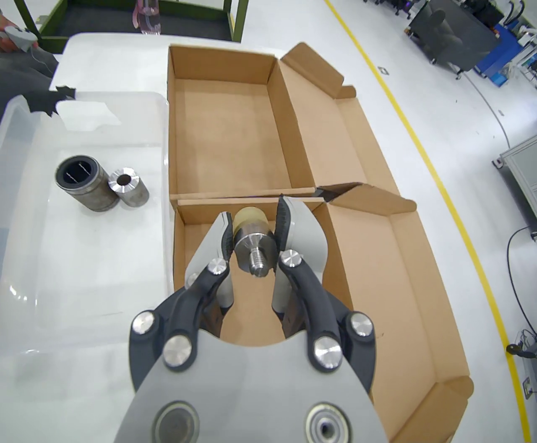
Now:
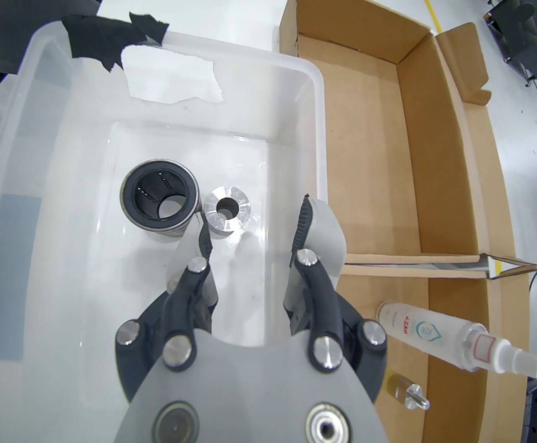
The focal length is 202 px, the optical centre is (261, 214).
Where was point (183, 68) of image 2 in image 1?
[93, 109]
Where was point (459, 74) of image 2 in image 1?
[316, 80]
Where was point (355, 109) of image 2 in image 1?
[233, 118]
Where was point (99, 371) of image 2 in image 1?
[49, 304]
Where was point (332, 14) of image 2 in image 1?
[204, 62]
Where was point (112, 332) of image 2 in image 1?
[58, 276]
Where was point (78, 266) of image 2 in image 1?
[37, 236]
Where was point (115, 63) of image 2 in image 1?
[53, 112]
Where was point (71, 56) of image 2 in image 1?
[29, 111]
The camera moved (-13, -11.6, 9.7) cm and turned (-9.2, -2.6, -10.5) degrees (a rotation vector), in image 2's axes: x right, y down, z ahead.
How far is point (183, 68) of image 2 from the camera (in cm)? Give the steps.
In image 1: (93, 109)
Lens distortion: too large to triangulate
Estimated depth ≈ 15.6 cm
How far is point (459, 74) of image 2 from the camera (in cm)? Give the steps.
In image 1: (316, 80)
Lens distortion: too large to triangulate
Estimated depth ≈ 31.0 cm
